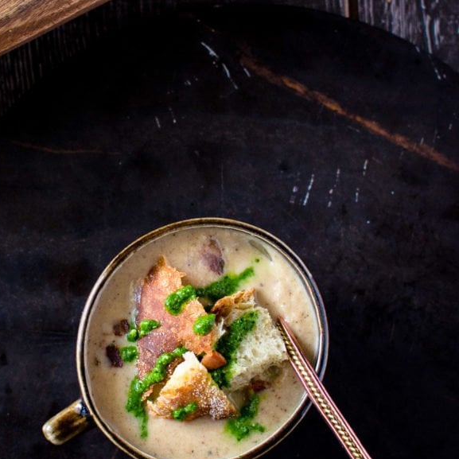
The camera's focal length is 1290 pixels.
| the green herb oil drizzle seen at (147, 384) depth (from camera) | 55.7 centimeters |
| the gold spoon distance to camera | 54.8 centimeters |
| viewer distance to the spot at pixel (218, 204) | 62.2 centimeters |
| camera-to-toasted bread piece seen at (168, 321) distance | 55.7 centimeters |
